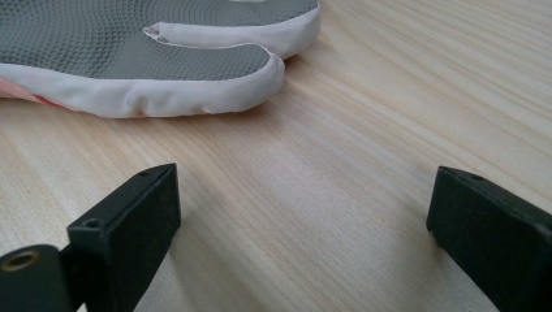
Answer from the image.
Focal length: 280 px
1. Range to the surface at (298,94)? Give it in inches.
5.0 in from the camera.
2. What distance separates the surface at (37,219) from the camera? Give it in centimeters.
Maybe 10.3 cm.
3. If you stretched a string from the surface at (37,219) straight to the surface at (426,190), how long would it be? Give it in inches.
My estimate is 5.7 in.
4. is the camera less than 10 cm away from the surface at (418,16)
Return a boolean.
False
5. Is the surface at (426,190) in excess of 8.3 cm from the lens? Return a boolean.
True
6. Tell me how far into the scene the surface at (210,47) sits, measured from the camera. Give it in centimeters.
Around 12.1 cm.
